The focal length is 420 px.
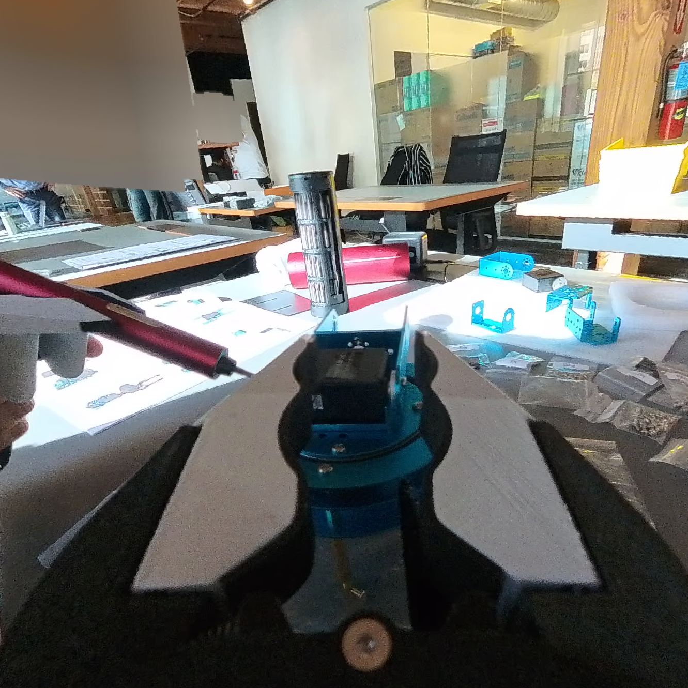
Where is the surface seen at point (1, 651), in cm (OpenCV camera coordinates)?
(-4.4, 4.1, 5.4)

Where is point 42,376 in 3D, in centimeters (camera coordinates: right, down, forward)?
(-34.4, 4.5, 50.8)

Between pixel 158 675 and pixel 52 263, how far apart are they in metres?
1.49

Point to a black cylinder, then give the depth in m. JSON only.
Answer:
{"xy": [320, 247], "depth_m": 0.551}

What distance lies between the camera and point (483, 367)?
1.277ft

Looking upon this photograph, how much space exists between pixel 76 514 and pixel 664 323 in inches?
21.11

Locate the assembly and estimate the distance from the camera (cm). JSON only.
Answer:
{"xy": [353, 419], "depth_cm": 19.3}

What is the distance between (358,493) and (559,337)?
1.150ft

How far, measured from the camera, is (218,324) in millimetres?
597

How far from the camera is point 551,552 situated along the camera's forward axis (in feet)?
0.20

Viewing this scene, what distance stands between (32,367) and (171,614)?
23.1 cm

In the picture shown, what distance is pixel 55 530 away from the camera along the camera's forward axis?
27.2 centimetres

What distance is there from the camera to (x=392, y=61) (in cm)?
508.2

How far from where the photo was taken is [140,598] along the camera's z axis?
0.06 metres

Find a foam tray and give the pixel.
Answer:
(681, 306)

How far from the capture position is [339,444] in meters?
0.18

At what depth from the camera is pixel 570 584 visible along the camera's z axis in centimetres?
5.6

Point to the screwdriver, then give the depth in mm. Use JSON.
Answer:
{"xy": [92, 301], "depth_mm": 238}

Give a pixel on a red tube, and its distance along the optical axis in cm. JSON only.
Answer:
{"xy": [358, 266], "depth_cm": 68.8}
